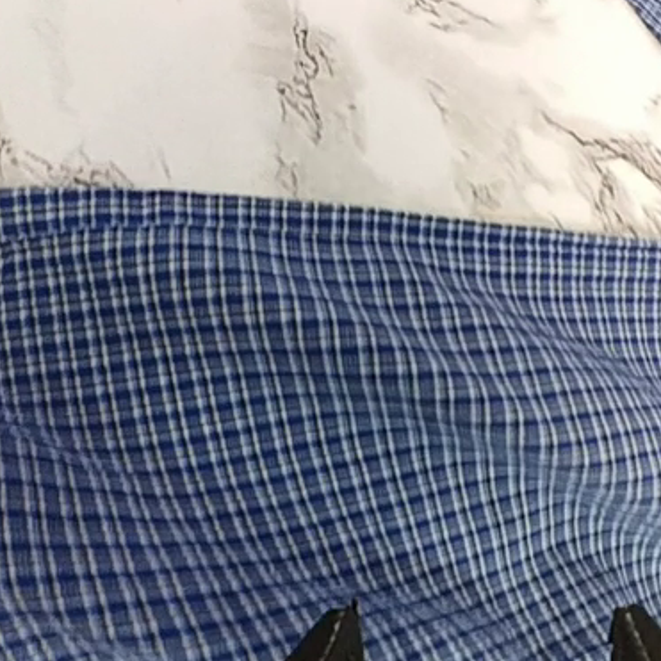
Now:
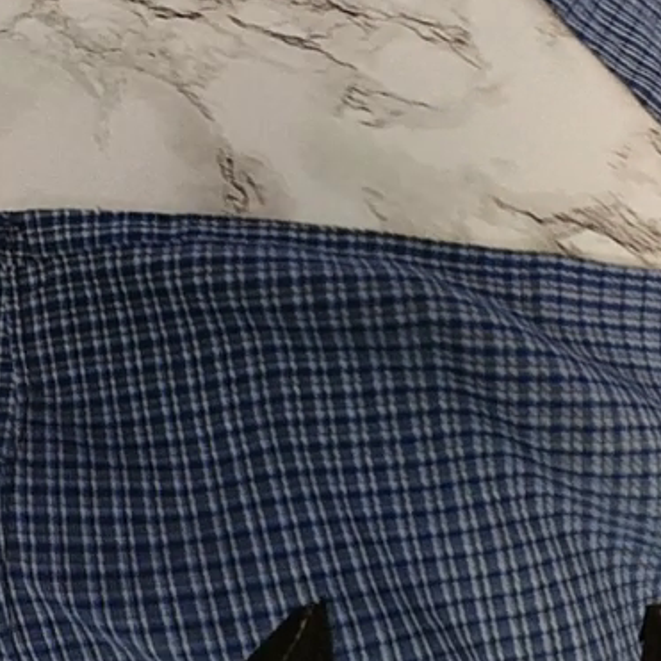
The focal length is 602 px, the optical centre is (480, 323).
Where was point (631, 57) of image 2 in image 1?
out of view
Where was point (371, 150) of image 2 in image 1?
[437, 49]
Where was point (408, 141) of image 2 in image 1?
[471, 48]
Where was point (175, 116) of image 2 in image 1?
out of view
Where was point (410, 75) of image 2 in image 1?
out of view
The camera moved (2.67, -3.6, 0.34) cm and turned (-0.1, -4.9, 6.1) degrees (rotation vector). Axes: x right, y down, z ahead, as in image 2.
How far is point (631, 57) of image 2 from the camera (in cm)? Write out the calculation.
Same point in image 1: out of view, so can't triangulate
Depth by eye: about 22.7 cm
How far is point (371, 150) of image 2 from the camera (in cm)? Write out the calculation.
Same point in image 1: (437, 49)
Lens distortion: too large to triangulate
Depth by eye: about 18.4 cm
